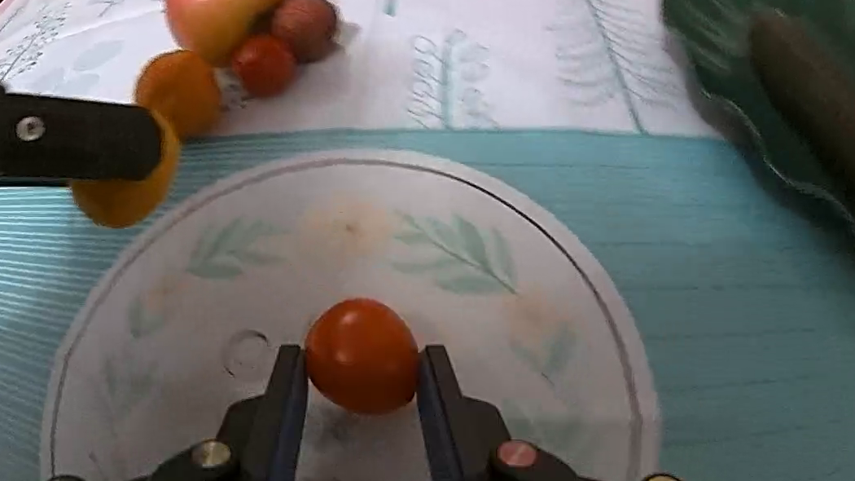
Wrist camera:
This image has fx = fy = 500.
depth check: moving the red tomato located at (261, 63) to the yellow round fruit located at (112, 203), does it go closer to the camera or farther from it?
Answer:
closer
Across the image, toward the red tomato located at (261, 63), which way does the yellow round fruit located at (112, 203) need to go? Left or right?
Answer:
right
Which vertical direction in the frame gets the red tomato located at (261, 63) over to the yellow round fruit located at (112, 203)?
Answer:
down
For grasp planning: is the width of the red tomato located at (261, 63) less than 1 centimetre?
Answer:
no
